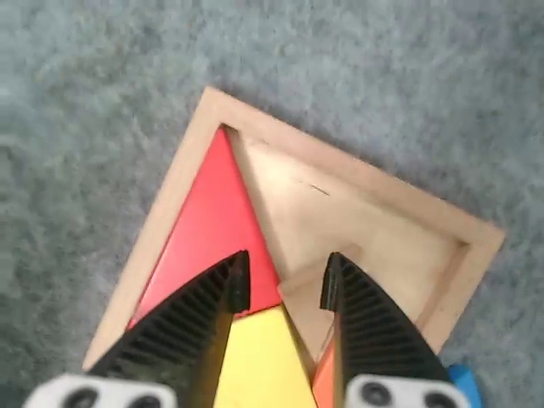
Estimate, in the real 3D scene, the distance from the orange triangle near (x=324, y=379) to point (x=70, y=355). The distance is about 106 mm.
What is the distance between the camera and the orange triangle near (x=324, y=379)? It's 151 mm away.
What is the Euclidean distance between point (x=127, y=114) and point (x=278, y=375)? 118 mm
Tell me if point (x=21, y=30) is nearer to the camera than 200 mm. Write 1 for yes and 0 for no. 1
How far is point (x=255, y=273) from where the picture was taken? About 147 mm.
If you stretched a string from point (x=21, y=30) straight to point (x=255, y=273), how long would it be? Around 132 mm.
